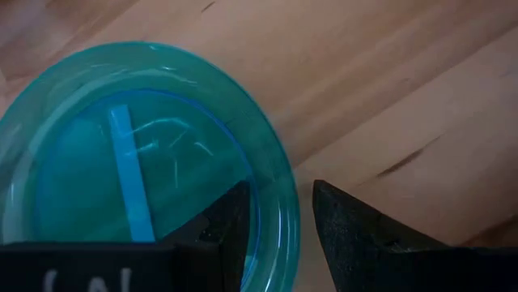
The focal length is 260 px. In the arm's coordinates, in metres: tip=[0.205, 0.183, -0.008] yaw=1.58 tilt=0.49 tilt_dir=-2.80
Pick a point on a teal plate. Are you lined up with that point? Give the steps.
Teal plate: at (132, 113)
Where the gripper would land: (285, 194)
Gap right in the image ~ -0.071 m
Gap up in the image ~ 0.038 m
Image right, in the arm's axes = (cos(yaw), sin(yaw)) = (cos(1.58), sin(1.58)) = (-0.009, 1.000)
Image up, in the arm's axes = (-sin(yaw), cos(yaw)) = (-1.000, -0.009)
Move = gap right * image right + gap up * image up = -0.071 * (-0.009, 1.000) + 0.038 * (-1.000, -0.009) = (-0.037, -0.071) m
Goal = tip + move = (0.205, 0.183) + (-0.037, -0.071) = (0.168, 0.112) m
Distance to move = sqrt((-0.037)**2 + (-0.071)**2) = 0.080 m
Lined up (within 0.02 m)? 0.080 >= 0.02, so no
